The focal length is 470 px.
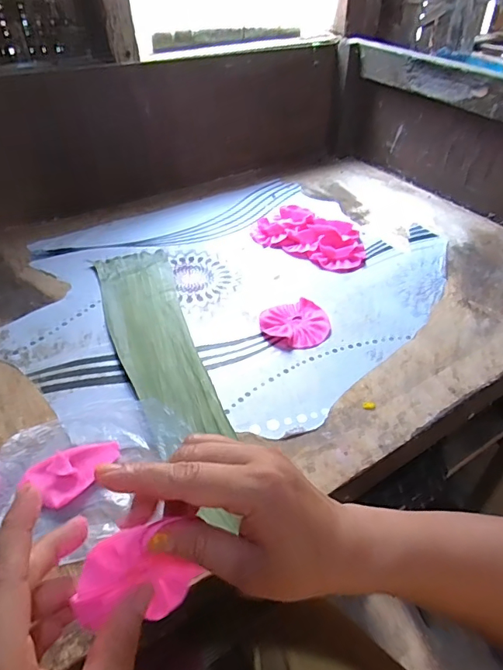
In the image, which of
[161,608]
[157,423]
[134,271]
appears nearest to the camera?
[161,608]

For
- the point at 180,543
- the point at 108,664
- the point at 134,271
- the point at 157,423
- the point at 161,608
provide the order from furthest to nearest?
the point at 134,271, the point at 157,423, the point at 161,608, the point at 180,543, the point at 108,664

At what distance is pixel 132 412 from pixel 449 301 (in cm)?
37.7

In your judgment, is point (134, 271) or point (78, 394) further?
point (134, 271)

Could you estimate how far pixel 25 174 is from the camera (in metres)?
0.635

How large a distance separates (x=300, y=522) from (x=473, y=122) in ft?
2.115

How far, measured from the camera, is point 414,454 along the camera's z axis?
0.397 m

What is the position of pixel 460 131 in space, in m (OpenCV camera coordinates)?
(0.302, -0.294, 0.678)

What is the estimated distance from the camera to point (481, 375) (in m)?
0.452

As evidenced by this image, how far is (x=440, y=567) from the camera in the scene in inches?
10.46

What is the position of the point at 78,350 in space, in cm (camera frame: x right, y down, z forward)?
(-17.3, 1.6, 47.6)

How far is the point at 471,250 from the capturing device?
62.8cm

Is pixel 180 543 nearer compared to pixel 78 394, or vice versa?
pixel 180 543

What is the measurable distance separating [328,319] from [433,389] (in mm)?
133

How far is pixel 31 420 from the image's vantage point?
407 mm

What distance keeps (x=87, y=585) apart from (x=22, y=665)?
47 mm

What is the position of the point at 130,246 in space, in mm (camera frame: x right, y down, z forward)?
(-156, -114, 615)

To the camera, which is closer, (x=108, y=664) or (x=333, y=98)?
(x=108, y=664)

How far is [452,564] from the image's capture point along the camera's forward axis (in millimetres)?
268

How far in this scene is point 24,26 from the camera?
693 mm

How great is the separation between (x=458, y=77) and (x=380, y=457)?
543 millimetres

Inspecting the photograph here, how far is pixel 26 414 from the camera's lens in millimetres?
413

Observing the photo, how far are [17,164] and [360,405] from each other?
53.4 centimetres
